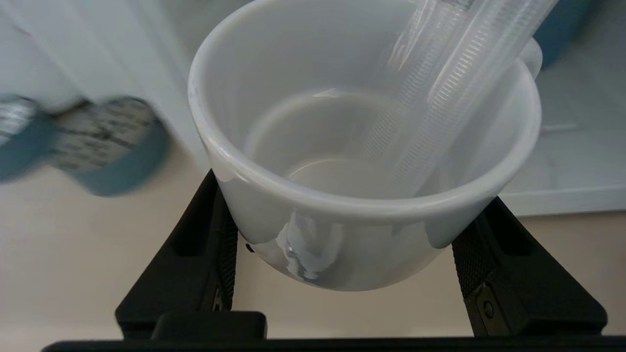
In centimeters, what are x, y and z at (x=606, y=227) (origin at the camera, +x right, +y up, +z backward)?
(24.9, -4.5, -27.1)

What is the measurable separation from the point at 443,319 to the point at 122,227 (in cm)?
35.7

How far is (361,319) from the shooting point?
10.49 inches

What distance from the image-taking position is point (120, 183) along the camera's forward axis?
0.380 m

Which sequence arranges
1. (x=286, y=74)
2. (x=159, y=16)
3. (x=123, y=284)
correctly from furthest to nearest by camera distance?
1. (x=123, y=284)
2. (x=159, y=16)
3. (x=286, y=74)

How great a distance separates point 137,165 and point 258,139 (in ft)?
1.040

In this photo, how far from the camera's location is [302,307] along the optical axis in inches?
11.04

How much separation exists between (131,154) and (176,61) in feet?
0.665

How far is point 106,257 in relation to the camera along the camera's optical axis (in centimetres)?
35.2

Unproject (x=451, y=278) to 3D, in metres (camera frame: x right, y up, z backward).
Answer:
(0.116, -0.089, -0.273)

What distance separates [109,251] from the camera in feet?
1.172

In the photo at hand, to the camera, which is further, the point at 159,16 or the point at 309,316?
the point at 309,316

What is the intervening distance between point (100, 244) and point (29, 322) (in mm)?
95

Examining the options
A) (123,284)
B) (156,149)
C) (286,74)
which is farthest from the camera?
(156,149)

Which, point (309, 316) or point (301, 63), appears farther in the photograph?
point (309, 316)

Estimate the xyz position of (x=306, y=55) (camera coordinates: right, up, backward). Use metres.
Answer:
(-0.003, 0.044, -0.117)

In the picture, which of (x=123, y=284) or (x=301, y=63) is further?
(x=123, y=284)

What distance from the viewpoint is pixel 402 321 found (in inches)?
10.24

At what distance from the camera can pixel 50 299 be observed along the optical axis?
1.099 ft

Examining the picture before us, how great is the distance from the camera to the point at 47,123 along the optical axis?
1.519 ft

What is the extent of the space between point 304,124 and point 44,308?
1.240 feet

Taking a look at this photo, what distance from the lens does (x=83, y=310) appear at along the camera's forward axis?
1.051 feet
